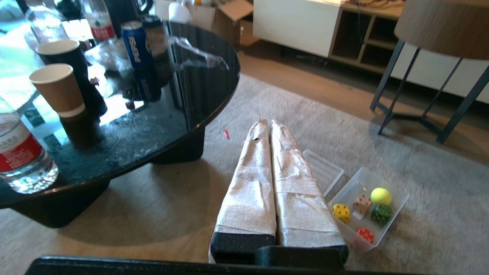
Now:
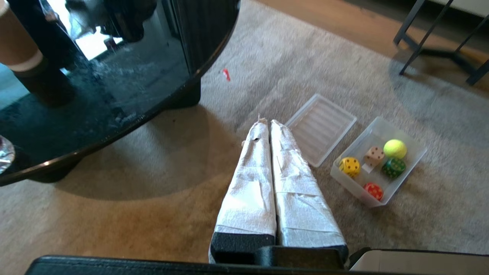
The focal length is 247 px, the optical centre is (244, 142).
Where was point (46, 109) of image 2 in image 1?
[85, 143]
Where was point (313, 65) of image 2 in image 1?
[302, 127]
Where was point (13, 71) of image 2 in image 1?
[61, 118]
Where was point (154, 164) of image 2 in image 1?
[157, 211]
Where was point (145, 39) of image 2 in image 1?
[165, 96]
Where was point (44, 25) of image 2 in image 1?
[88, 86]
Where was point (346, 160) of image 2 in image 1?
[336, 206]
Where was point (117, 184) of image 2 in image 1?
[120, 230]
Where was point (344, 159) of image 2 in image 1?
[335, 206]
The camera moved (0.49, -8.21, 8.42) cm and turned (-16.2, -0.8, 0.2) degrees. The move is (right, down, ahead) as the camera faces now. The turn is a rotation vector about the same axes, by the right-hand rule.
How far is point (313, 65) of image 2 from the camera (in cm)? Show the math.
Same point in image 1: (302, 127)
Lens distortion: small
Without the rotation = (302, 127) rotated by (16.2, 0.8, -0.2) degrees = (309, 53)
Disparity in y = 53 − 65 = -12 px
Pixels from centre = 53 − 142 = -89 px
Depth = (focal length × move down − pixels from centre × move ahead) / disparity = (247 × (-8.21) − (-89) × 8.42) / (-12) = (-2027.87 − (-749.38)) / (-12) = -1278.49 / (-12) = 106.5 cm
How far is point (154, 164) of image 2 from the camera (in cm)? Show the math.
Same point in image 1: (157, 211)
Lens distortion: small
Without the rotation = (157, 211) rotated by (16.2, 0.8, -0.2) degrees = (164, 140)
Disparity in y = 140 − 164 = -24 px
Pixels from centre = 140 − 142 = -2 px
Depth = (focal length × move down − pixels from centre × move ahead) / disparity = (247 × (-8.21) − (-2) × 8.42) / (-24) = (-2027.87 − (-16.84)) / (-24) = -2011.03 / (-24) = 83.8 cm
